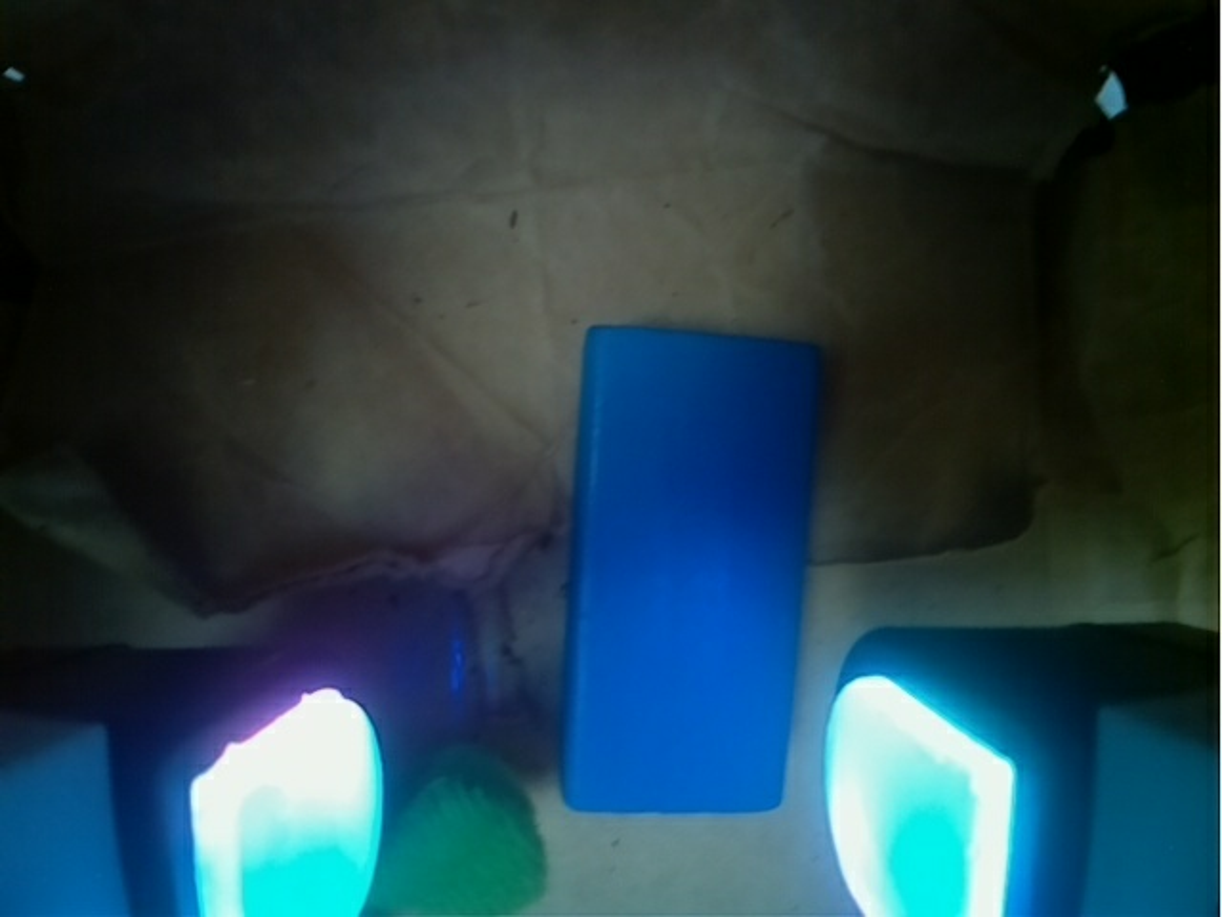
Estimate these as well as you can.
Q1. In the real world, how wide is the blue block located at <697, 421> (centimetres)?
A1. 2.8 cm.

